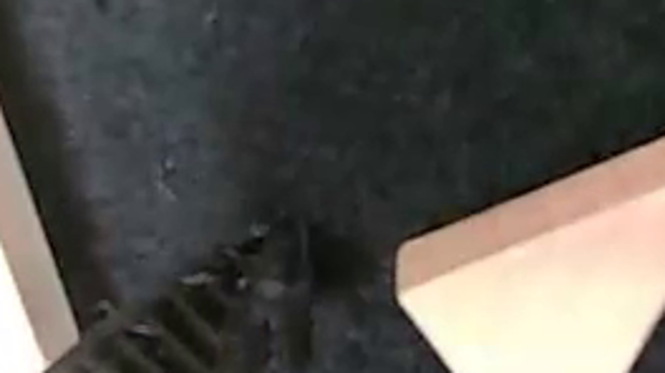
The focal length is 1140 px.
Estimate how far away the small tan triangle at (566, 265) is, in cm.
11.5
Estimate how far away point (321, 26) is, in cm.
10.1
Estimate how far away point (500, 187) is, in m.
0.110
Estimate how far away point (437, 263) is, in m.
0.112
